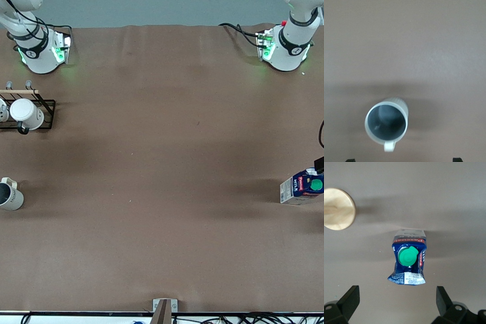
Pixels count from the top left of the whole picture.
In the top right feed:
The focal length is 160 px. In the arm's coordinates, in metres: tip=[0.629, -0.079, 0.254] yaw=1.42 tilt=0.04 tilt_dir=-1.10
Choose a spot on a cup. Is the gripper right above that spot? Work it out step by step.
Cup: pixel (387, 121)
Going straight down, the gripper lands at: (413, 111)
Offset right in the picture ~ -0.064 m
Offset up in the picture ~ -0.022 m
Picture right, in the arm's axes = (cos(yaw), sin(yaw)) = (cos(1.42), sin(1.42)) = (0.150, 0.989)
Picture up, in the arm's axes = (-sin(yaw), cos(yaw)) = (-0.989, 0.150)
Move = offset right * picture right + offset up * picture up = -0.064 * (0.150, 0.989) + (-0.022) * (-0.989, 0.150) = (0.012, -0.067) m
Goal = tip + move = (0.629, -0.079) + (0.012, -0.067) = (0.641, -0.146) m
Length of the move = sqrt(0.012**2 + (-0.067)**2) = 0.068 m
Lined up (within 0.02 m)? 0.068 >= 0.02, so no
